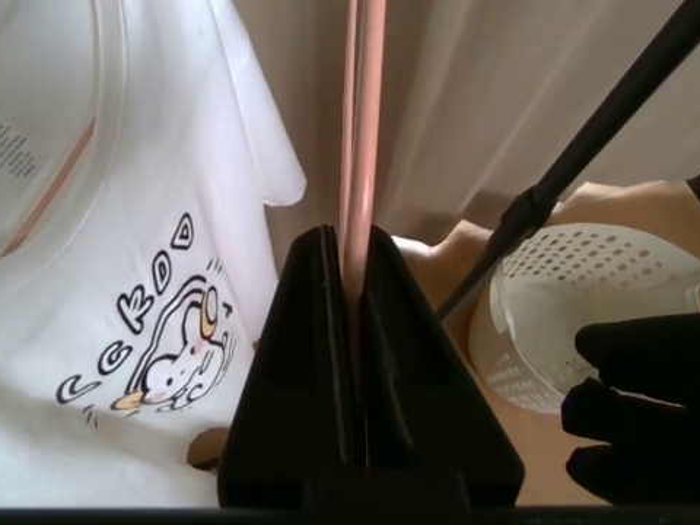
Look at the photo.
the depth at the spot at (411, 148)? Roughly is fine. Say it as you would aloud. Eighty-six centimetres.
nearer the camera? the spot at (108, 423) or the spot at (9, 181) The spot at (9, 181).
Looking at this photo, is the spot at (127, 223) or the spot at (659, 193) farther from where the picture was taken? The spot at (659, 193).
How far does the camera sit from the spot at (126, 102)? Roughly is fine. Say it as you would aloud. Twenty-six centimetres.
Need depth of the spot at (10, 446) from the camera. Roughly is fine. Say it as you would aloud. Twenty-five centimetres.
